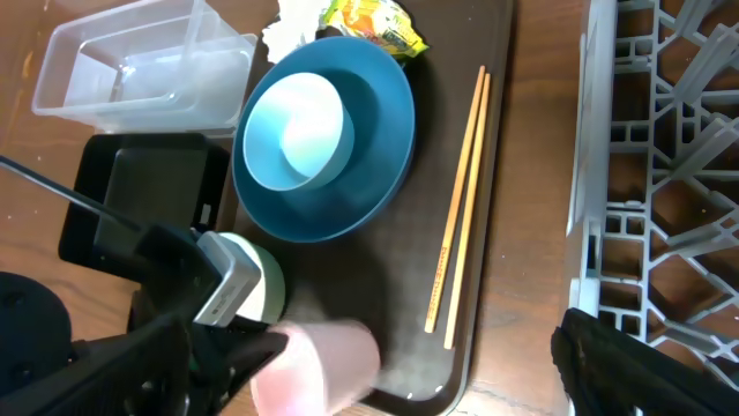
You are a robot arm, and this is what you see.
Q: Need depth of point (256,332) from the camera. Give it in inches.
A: 10.6 in from the camera.
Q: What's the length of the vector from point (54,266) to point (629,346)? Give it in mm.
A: Close to 770 mm.
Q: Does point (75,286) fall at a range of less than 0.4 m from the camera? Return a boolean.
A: false
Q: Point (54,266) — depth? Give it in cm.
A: That's 60.1 cm.
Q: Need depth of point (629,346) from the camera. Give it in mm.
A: Its depth is about 72 mm.
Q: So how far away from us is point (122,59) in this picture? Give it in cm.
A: About 58.0 cm from the camera.
